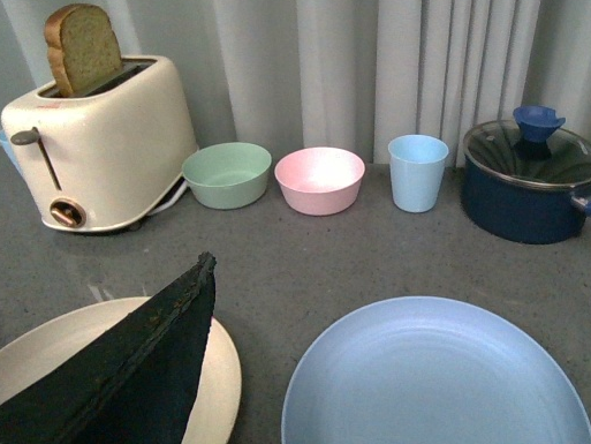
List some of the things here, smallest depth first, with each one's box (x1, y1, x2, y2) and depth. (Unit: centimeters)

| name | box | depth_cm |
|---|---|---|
| cream toaster | [1, 57, 197, 232] | 49.4 |
| bread slice | [45, 3, 122, 97] | 54.6 |
| light blue cup | [388, 135, 449, 213] | 62.2 |
| pink bowl | [274, 146, 365, 216] | 64.9 |
| green bowl | [182, 142, 272, 210] | 66.4 |

